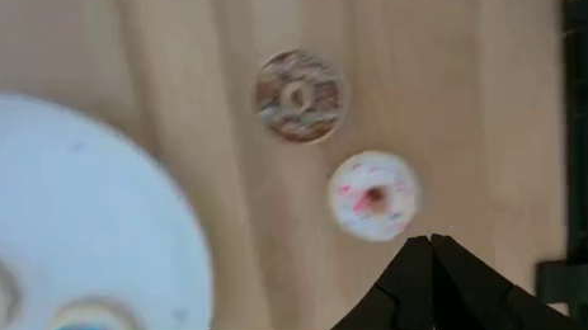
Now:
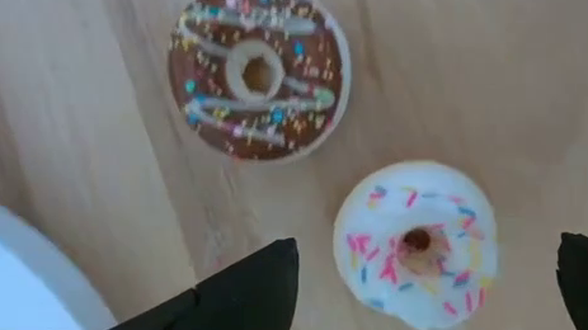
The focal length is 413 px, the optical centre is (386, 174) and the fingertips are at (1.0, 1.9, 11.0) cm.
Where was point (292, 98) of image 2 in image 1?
[316, 112]
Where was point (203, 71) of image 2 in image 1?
[275, 93]
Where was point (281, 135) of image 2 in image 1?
[307, 131]
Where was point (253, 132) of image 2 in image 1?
[293, 128]
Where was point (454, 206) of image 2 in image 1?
[394, 176]
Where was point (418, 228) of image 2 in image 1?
[375, 186]
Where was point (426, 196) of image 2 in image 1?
[380, 169]
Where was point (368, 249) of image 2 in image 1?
[348, 193]
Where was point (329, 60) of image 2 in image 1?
[338, 94]
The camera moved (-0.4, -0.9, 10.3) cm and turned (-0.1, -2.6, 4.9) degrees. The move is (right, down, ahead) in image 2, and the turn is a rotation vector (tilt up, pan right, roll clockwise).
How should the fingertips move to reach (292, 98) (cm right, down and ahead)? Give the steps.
Match in image 1: (316, 112)
Lens distortion: small
With the camera's turn undone = (316, 112) rotated by (0.1, 2.6, -4.9) degrees = (330, 117)
Parallax in x = 330 - 292 = 38 px
Pixels from centre = 330 - 386 = -56 px
Depth = (focal length * move right - pixels from centre * move ahead) / parallax = (413 * (-0.4) - (-56) * 10.3) / 38 = (-165.2 - (-576.8)) / 38 = 411.6 / 38 = 10.8 cm
Right of the camera = (x - centre x) * depth / focal length = (292 - 386) * 10.8 / 413 = -2.5 cm
Down from the camera = (y - centre y) * depth / focal length = (98 - 174) * 10.8 / 413 = -2.0 cm
From the fingertips = (right, down, depth) - fingertips = (-2.5, -2.0, 10.8) - (1.0, 1.9, 11.0) = (-3.5, -3.9, -0.2) cm
Is that point where the fingertips would close? no
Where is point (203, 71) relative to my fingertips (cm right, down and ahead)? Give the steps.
Match in image 1: (275, 93)
Lens distortion: small
With the camera's turn undone = (275, 93) rotated by (0.1, 2.6, -4.9) degrees = (288, 102)
Parallax in x = 288 - 203 = 85 px
Pixels from centre = 288 - 386 = -98 px
Depth = (focal length * move right - pixels from centre * move ahead) / parallax = (413 * (-0.4) - (-98) * 10.3) / 85 = (-165.2 - (-1009.4)) / 85 = 844.2 / 85 = 9.9 cm
Right of the camera = (x - centre x) * depth / focal length = (203 - 386) * 9.9 / 413 = -4.4 cm
Down from the camera = (y - centre y) * depth / focal length = (71 - 174) * 9.9 / 413 = -2.5 cm
From the fingertips = (right, down, depth) - fingertips = (-4.4, -2.5, 9.9) - (1.0, 1.9, 11.0) = (-5.4, -4.4, -1.1) cm
Is that point where the fingertips would close? no
